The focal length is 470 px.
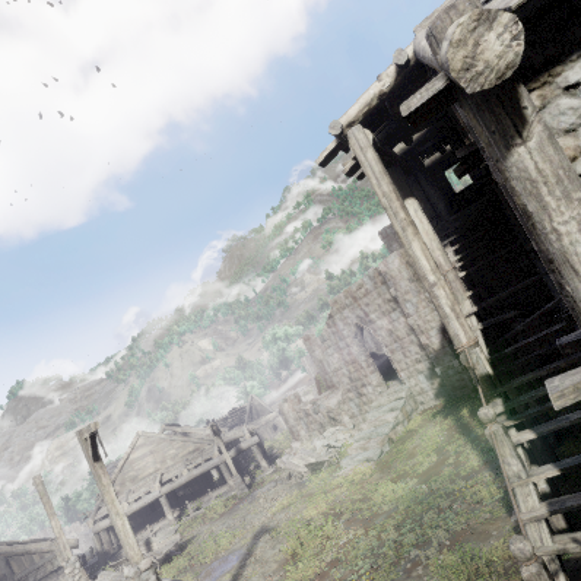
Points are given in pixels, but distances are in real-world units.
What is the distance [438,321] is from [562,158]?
728 inches

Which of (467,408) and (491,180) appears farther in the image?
(467,408)

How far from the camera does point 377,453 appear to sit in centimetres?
2121

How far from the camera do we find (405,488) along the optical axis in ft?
56.4

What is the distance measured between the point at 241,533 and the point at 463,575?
47.2ft

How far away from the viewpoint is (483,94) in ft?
13.1

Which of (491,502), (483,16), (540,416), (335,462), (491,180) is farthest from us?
(335,462)

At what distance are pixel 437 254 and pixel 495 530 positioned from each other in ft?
20.6

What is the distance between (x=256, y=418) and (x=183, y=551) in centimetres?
4013

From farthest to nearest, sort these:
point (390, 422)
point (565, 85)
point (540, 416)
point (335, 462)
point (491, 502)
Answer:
1. point (335, 462)
2. point (390, 422)
3. point (540, 416)
4. point (491, 502)
5. point (565, 85)

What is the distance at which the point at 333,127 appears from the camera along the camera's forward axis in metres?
9.89

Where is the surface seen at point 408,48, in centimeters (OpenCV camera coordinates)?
(238, -488, 921)

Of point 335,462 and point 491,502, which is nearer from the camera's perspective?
point 491,502

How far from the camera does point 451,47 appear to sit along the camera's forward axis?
347 centimetres

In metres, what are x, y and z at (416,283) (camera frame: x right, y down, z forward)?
(6.01, -0.33, 21.86)

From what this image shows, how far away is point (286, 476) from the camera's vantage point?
91.4ft

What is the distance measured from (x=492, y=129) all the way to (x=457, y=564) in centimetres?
816

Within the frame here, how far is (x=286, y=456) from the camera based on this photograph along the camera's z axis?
101ft

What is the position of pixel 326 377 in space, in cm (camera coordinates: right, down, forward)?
(279, 658, 3566)

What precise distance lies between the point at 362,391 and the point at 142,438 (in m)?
17.0

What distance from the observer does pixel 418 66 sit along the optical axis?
30.7ft

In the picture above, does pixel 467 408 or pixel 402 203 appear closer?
pixel 402 203

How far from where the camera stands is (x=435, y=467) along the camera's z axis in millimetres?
17241
